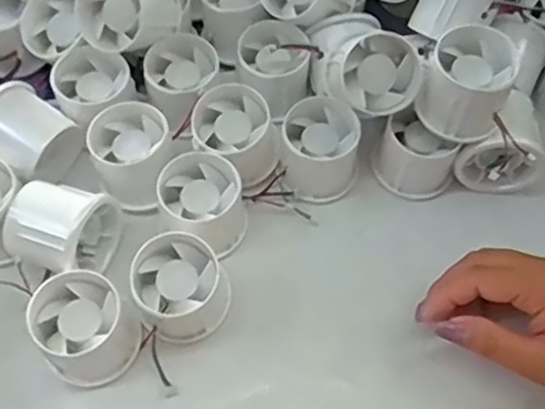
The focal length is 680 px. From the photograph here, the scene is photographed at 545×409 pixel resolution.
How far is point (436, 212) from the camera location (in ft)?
1.542

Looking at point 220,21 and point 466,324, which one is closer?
point 466,324

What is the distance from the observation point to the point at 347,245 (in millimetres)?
459

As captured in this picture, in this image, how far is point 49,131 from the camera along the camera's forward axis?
442 millimetres

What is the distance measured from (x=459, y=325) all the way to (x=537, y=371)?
0.048 m

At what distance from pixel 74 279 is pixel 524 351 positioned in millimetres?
259

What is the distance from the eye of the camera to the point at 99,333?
15.16 inches

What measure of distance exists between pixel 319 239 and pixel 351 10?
0.164m

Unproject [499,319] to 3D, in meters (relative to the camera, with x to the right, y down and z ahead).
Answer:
(0.135, 0.069, 0.407)

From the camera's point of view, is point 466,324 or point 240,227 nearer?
point 466,324

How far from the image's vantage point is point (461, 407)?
41.3 centimetres

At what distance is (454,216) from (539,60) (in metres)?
0.132

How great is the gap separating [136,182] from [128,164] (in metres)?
0.014

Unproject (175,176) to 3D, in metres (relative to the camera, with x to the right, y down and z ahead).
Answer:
(-0.062, -0.018, 0.434)

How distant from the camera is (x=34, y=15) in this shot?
0.479 m

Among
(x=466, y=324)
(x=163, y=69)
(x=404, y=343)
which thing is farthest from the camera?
(x=163, y=69)

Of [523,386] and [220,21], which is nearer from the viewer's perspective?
[523,386]

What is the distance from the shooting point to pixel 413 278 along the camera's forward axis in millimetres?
452

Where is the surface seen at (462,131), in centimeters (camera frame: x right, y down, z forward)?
(11.9, -4.6, 42.8)

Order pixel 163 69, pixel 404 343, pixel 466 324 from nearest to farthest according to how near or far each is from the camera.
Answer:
pixel 466 324, pixel 404 343, pixel 163 69

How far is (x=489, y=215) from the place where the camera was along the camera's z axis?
1.541 ft

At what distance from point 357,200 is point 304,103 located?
0.248 feet

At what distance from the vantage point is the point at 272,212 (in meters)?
0.460
